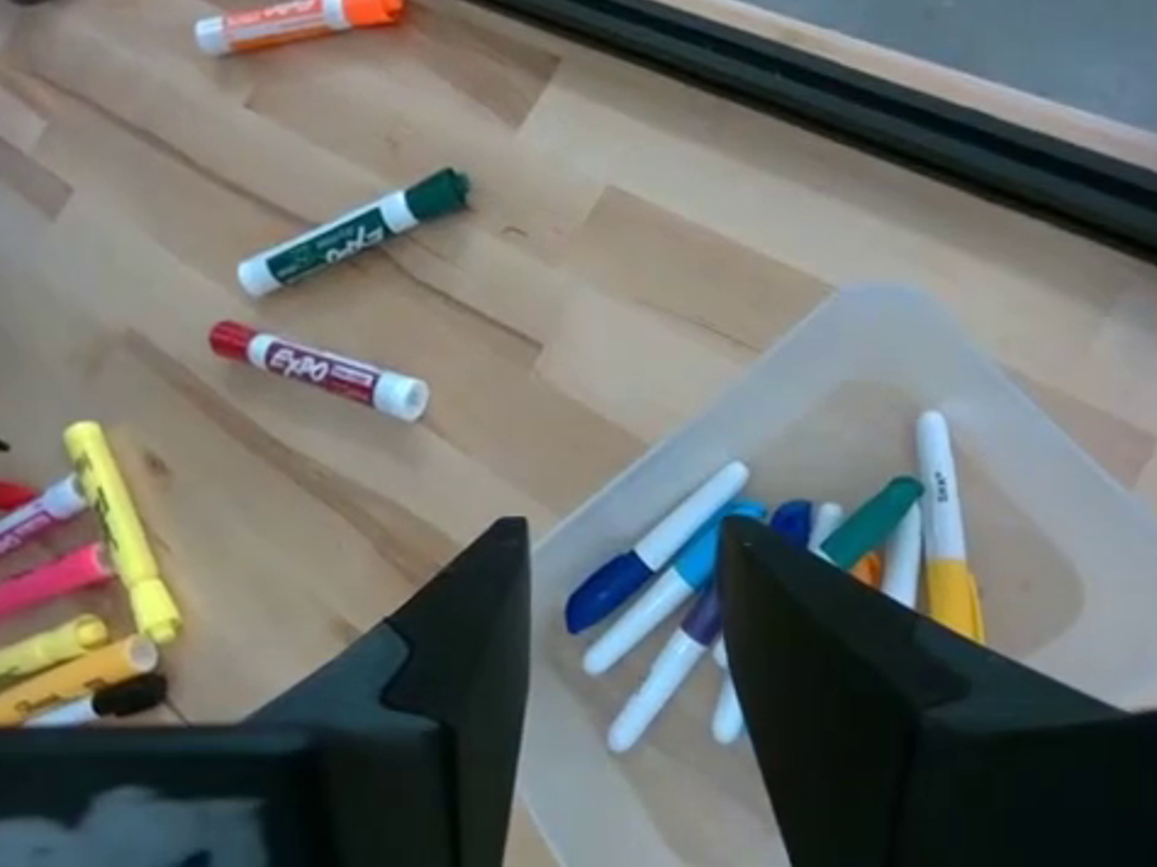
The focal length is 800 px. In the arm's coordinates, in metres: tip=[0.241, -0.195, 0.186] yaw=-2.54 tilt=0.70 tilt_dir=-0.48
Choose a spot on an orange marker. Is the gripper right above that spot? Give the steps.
Orange marker: pixel (244, 30)
Where the gripper would land: (793, 599)
Gap right in the picture ~ -0.256 m
Gap up in the picture ~ 0.296 m
Picture right, in the arm's axes = (cos(yaw), sin(yaw)) = (cos(-2.54), sin(-2.54)) = (-0.824, -0.566)
Picture up, in the arm's axes = (-sin(yaw), cos(yaw)) = (0.566, -0.824)
Move = gap right * picture right + gap up * picture up = -0.256 * (-0.824, -0.566) + 0.296 * (0.566, -0.824) = (0.378, -0.099) m
Goal = tip + move = (0.241, -0.195) + (0.378, -0.099) = (0.619, -0.294) m
Distance to move = sqrt(0.378**2 + (-0.099)**2) = 0.391 m
Lined up (within 0.02 m)? 0.391 >= 0.02, so no
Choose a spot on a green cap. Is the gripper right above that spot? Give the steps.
Green cap: pixel (434, 198)
Where the gripper would land: (793, 599)
Gap right in the picture ~ -0.139 m
Gap up in the picture ~ 0.176 m
Picture right, in the arm's axes = (cos(yaw), sin(yaw)) = (cos(-2.54), sin(-2.54)) = (-0.824, -0.566)
Picture up, in the arm's axes = (-sin(yaw), cos(yaw)) = (0.566, -0.824)
Move = gap right * picture right + gap up * picture up = -0.139 * (-0.824, -0.566) + 0.176 * (0.566, -0.824) = (0.214, -0.066) m
Goal = tip + move = (0.241, -0.195) + (0.214, -0.066) = (0.455, -0.261) m
Distance to move = sqrt(0.214**2 + (-0.066)**2) = 0.224 m
Lined up (within 0.02 m)? 0.224 >= 0.02, so no
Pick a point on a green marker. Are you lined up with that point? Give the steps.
Green marker: pixel (278, 269)
Where the gripper would land: (793, 599)
Gap right in the picture ~ -0.221 m
Gap up in the picture ~ 0.154 m
Picture right, in the arm's axes = (cos(yaw), sin(yaw)) = (cos(-2.54), sin(-2.54)) = (-0.824, -0.566)
Picture up, in the arm's axes = (-sin(yaw), cos(yaw)) = (0.566, -0.824)
Move = gap right * picture right + gap up * picture up = -0.221 * (-0.824, -0.566) + 0.154 * (0.566, -0.824) = (0.269, -0.002) m
Goal = tip + move = (0.241, -0.195) + (0.269, -0.002) = (0.510, -0.197) m
Distance to move = sqrt(0.269**2 + (-0.002)**2) = 0.269 m
Lined up (within 0.02 m)? 0.269 >= 0.02, so no
